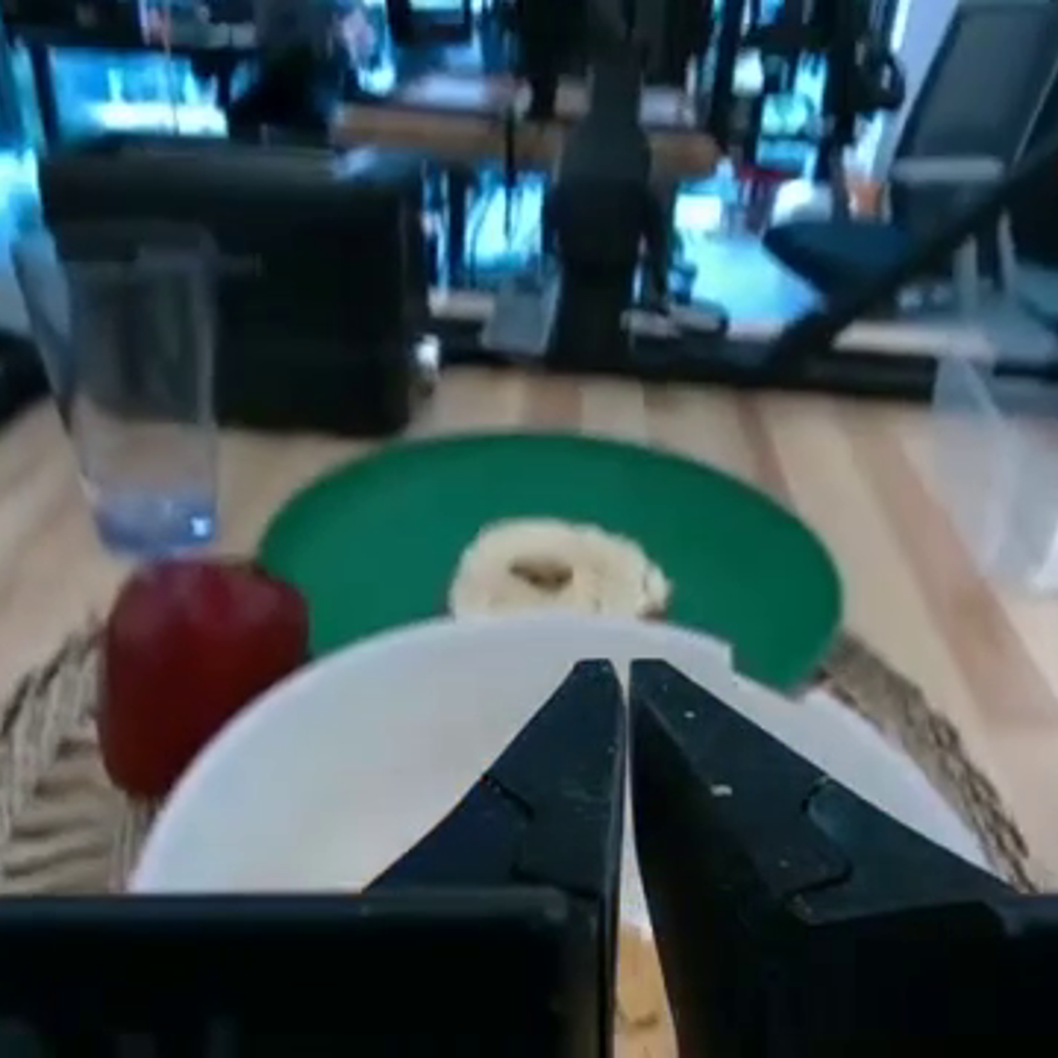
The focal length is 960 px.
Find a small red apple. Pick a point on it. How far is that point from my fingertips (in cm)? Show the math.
Where the fingertips would meet: at (624, 705), depth ≈ 11.0 cm
Small red apple: at (210, 621), depth ≈ 29.7 cm
Ahead = object depth − fingertip depth = 29.7 − 11.0 = 18.7 cm
Right of the fingertips ≈ -11.2 cm
Down from the fingertips ≈ 0.7 cm
Straight-line distance = √(ahead² + right² + down²) = √(18.7² + (-11.2)² + 0.7²) = 21.8 cm
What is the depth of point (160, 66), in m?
3.871
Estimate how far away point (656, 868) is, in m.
0.090
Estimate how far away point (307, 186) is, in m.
0.540
